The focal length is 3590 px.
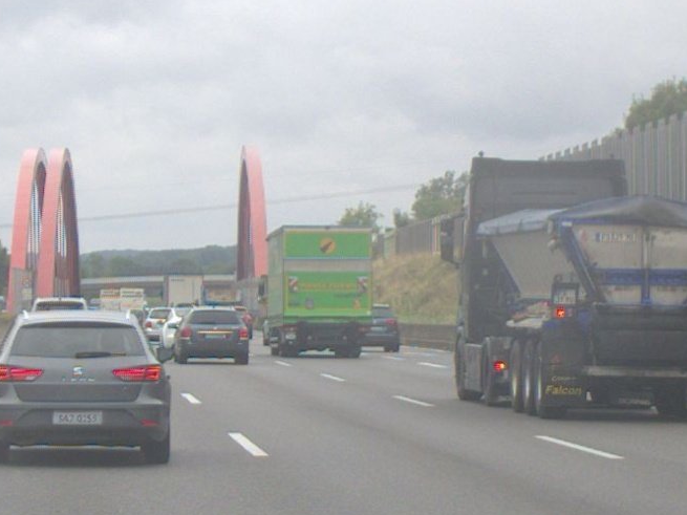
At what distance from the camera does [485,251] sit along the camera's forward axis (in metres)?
58.6

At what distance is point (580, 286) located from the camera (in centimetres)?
5179

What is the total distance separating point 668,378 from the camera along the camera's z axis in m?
47.1

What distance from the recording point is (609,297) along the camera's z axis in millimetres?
46233

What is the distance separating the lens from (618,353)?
153ft

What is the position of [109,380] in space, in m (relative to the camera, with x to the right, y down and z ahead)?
(-2.01, 1.05, 30.90)

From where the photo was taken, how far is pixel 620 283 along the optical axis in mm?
46037

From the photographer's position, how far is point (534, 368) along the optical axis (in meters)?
52.9

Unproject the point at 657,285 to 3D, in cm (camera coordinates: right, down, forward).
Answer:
(398, 36, 4618)

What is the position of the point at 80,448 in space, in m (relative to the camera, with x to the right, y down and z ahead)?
(-2.27, 1.64, 31.03)

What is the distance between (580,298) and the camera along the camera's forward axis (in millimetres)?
52214

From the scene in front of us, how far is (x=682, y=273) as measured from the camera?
46198 millimetres
